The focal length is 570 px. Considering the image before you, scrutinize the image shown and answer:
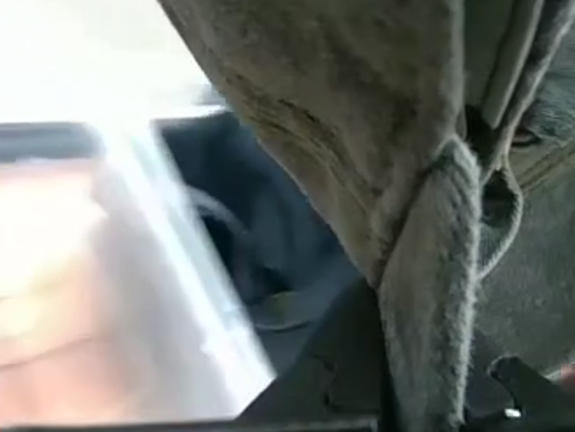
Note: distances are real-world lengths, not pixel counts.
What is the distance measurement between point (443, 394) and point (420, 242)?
0.061ft

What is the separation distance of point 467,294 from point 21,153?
0.38m

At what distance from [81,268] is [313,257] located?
0.496 ft

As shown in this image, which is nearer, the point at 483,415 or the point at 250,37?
the point at 483,415

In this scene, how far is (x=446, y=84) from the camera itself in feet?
0.23

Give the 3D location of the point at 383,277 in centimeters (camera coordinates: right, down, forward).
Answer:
(1.4, 0.9, 8.1)

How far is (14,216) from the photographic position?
1.223 feet

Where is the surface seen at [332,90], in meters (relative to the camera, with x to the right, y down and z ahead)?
(0.007, -0.019, 0.084)

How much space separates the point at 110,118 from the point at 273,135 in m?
0.19

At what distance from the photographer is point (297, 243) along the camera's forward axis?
1.165 ft

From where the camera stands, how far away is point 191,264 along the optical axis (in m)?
0.26

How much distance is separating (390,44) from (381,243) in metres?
0.03

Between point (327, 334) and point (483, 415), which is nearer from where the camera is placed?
point (483, 415)

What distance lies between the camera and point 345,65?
0.08 metres

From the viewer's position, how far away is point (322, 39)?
0.268 ft

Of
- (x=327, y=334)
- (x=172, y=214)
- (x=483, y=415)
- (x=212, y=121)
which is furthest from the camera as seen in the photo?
(x=212, y=121)

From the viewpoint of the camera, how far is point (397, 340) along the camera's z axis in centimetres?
7.3

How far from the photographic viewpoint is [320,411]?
2.39 inches

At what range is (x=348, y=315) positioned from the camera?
88 millimetres

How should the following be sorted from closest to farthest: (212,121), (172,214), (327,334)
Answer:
1. (327,334)
2. (172,214)
3. (212,121)

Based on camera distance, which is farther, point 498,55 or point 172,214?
point 172,214

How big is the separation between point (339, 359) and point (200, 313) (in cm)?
18.4

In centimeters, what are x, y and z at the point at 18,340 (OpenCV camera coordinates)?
(-15.4, 7.2, 34.3)
